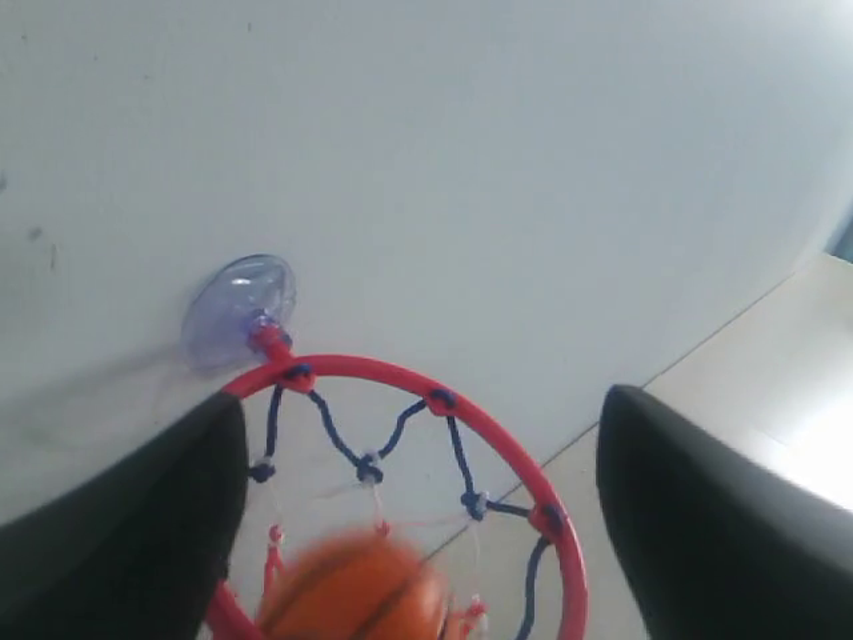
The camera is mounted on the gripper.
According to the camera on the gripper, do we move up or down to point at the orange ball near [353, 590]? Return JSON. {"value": "down"}
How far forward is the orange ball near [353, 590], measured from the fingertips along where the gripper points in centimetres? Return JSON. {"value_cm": 1.7}
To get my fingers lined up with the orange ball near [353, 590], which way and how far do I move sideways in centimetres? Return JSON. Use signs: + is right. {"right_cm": -1.8}
